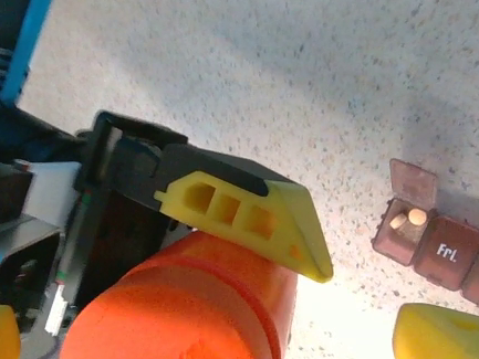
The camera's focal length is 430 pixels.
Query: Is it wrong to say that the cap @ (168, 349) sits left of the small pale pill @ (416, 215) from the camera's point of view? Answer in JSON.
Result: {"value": "no"}
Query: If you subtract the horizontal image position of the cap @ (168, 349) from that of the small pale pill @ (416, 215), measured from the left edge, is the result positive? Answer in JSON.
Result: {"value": "yes"}
